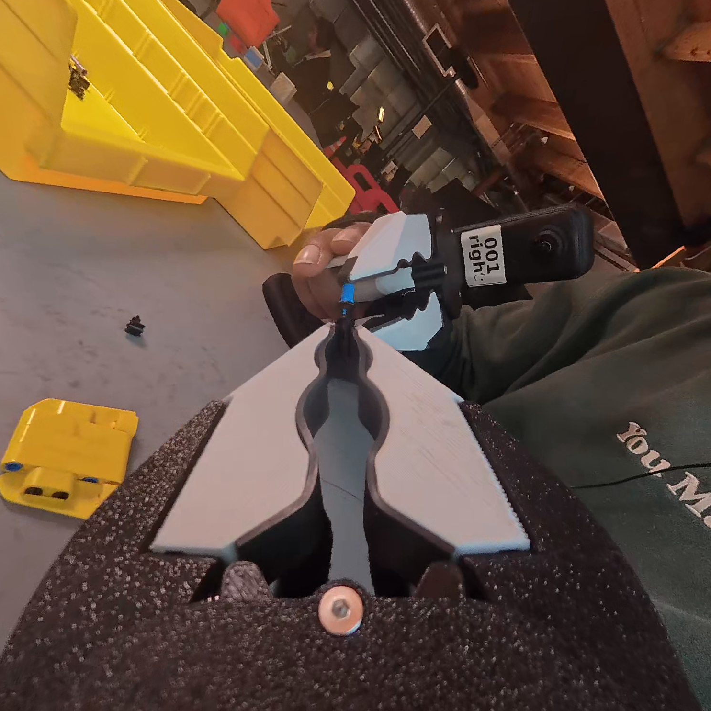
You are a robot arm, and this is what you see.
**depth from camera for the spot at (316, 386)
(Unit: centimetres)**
Estimated at 10.2 centimetres.

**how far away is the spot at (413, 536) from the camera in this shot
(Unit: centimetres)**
Depth: 6.6 centimetres.

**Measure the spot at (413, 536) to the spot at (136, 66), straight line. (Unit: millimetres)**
Close to 479 millimetres.

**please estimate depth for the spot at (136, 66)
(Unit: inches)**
Somewhere near 14.5 inches.

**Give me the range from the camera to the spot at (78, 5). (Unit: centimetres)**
The depth is 36.3 centimetres.

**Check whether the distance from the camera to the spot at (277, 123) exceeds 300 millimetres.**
yes

